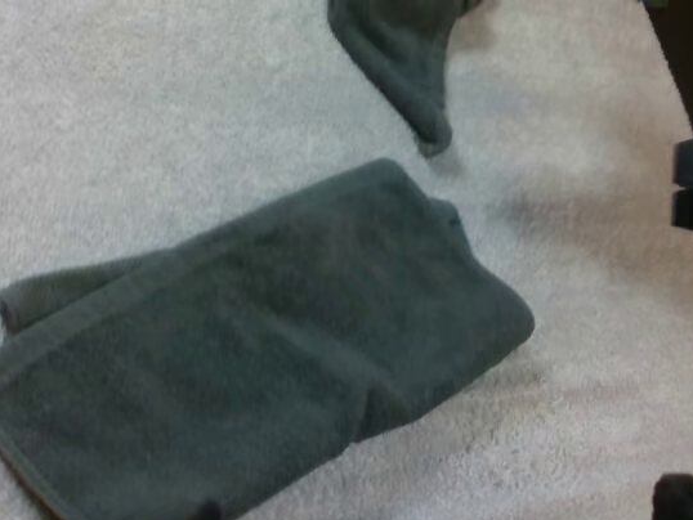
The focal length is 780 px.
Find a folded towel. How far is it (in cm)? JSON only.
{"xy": [249, 372], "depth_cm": 39.3}
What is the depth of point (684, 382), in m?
0.57
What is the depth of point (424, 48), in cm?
52.7
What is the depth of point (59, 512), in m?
0.33
